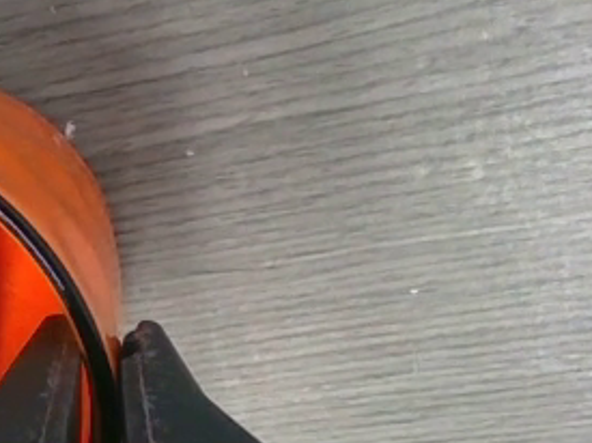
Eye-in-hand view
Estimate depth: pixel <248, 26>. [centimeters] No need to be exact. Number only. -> 19
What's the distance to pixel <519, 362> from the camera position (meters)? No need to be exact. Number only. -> 0.21
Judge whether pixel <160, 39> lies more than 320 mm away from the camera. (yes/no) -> no
